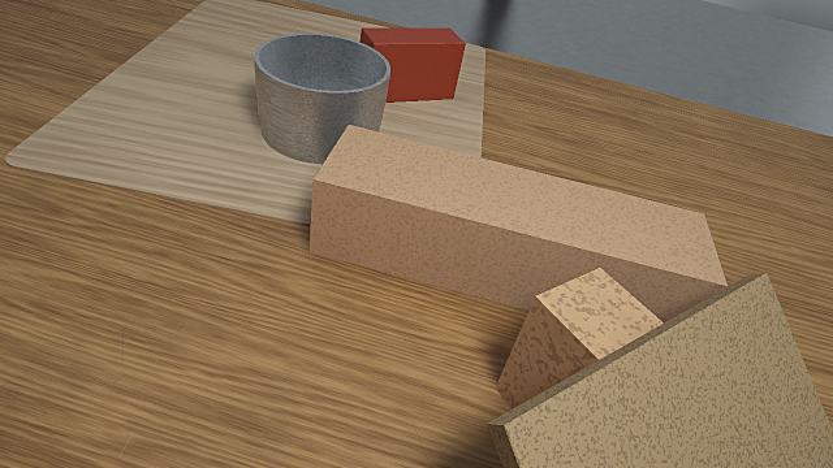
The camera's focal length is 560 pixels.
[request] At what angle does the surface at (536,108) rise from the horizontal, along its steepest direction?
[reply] 0°
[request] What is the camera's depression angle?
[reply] 40°
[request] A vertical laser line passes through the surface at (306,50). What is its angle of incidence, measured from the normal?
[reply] 89°
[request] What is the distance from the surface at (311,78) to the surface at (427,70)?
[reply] 110 mm
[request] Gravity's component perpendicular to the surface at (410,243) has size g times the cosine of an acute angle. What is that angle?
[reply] 90°
